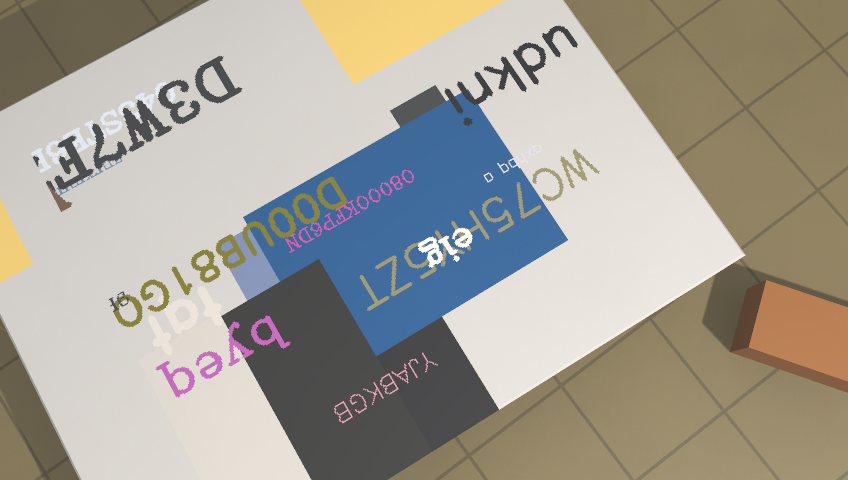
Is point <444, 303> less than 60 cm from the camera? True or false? true
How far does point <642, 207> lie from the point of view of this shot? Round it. From where the picture was taken, point <642, 207> is about 25 cm away.
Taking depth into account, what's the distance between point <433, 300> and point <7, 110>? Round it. The distance of point <433, 300> from point <7, 110> is about 15 cm.
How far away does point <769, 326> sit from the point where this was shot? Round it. The depth of point <769, 326> is 28 cm.
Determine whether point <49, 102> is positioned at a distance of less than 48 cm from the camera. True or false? true
